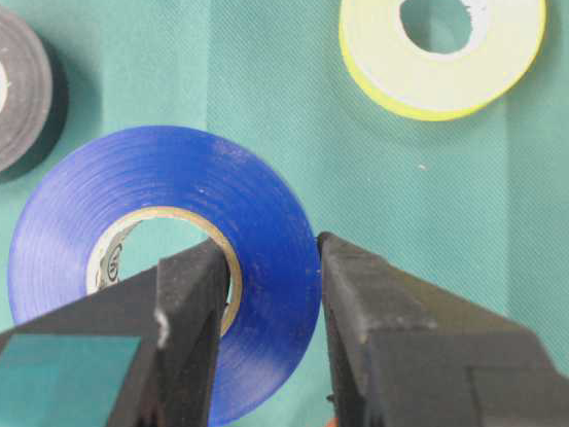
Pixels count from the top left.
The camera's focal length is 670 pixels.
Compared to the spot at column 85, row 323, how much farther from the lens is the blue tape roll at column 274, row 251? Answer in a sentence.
The blue tape roll at column 274, row 251 is farther from the camera than the spot at column 85, row 323 by 0.051 metres.

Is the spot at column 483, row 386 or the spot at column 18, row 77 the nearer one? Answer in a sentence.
Between the spot at column 483, row 386 and the spot at column 18, row 77, the one that comes first in depth is the spot at column 483, row 386.

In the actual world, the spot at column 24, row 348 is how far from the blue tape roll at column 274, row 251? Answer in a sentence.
Between the spot at column 24, row 348 and the blue tape roll at column 274, row 251, the distance is 0.069 metres.

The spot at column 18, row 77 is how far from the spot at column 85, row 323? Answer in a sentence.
The estimated distance from the spot at column 18, row 77 to the spot at column 85, row 323 is 0.182 metres.

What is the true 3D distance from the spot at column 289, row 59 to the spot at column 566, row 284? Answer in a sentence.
Going straight from the spot at column 289, row 59 to the spot at column 566, row 284 covers 0.138 metres.

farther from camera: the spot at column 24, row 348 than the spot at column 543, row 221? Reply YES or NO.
NO.

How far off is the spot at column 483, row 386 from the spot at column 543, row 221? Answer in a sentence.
The distance separating the spot at column 543, row 221 and the spot at column 483, row 386 is roughly 0.195 metres.

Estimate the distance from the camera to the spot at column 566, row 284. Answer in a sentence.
The spot at column 566, row 284 has a depth from the camera of 0.256 metres.

